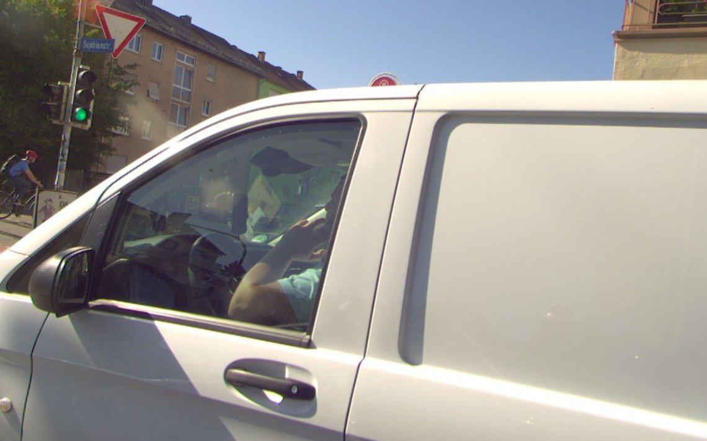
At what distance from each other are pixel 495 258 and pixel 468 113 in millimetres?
402

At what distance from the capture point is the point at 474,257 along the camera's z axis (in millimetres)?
1592

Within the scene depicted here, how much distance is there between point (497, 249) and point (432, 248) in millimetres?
158

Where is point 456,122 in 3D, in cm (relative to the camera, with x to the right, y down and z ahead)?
(21, -19, 128)

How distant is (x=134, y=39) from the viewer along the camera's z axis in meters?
9.60

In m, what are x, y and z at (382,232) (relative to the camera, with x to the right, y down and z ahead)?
(0.07, 0.03, 1.46)

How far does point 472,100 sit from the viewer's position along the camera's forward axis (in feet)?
4.18

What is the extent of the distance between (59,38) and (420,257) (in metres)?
30.2

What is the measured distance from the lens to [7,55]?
24.9 m

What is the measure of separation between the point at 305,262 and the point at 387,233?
179 centimetres

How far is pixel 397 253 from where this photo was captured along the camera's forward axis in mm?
1658

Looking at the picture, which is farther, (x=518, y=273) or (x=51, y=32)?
(x=51, y=32)

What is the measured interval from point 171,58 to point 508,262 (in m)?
45.6

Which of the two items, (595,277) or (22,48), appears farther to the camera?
(22,48)

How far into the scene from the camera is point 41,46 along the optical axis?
27519 mm

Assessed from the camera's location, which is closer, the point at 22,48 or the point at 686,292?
the point at 686,292

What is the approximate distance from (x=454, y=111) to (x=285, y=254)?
74.8 inches

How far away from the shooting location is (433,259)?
1.63 metres

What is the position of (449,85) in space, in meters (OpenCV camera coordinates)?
(0.20, -0.28, 1.33)

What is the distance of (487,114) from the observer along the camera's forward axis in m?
1.29

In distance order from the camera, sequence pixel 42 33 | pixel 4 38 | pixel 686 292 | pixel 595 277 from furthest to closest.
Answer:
pixel 42 33
pixel 4 38
pixel 595 277
pixel 686 292

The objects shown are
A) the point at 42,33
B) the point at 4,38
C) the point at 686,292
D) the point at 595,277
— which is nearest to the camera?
the point at 686,292

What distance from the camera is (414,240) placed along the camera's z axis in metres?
1.65
